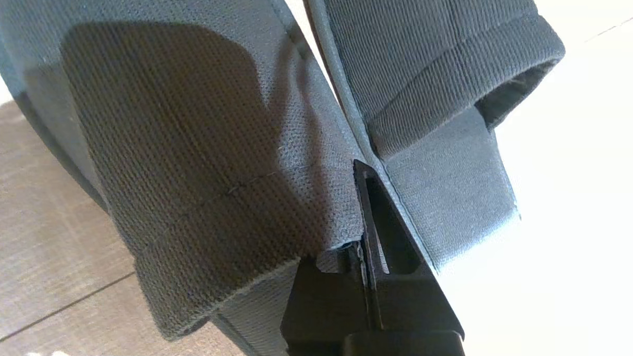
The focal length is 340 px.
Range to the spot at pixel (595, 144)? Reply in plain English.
In camera coordinates, the spot at pixel (595, 144) has a depth of 29cm.
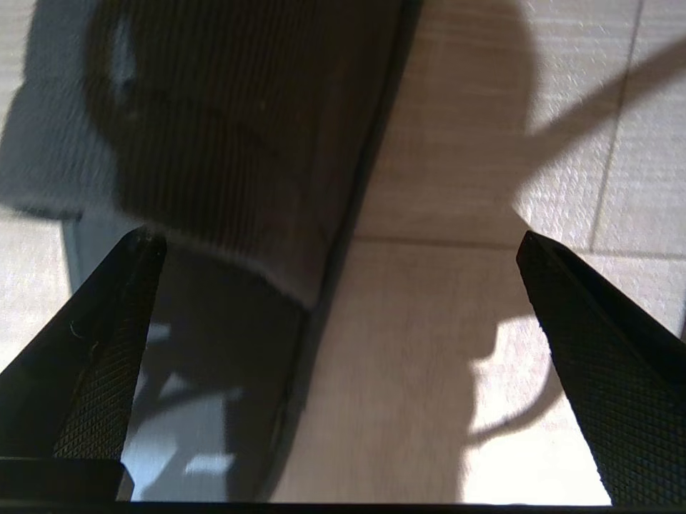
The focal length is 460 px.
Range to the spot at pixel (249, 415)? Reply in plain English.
In camera coordinates, the spot at pixel (249, 415) has a depth of 16cm.
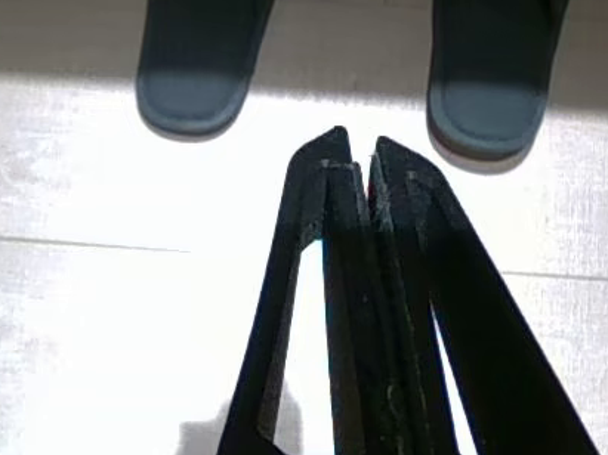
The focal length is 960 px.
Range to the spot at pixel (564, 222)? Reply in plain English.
In camera coordinates, the spot at pixel (564, 222) has a depth of 68cm.
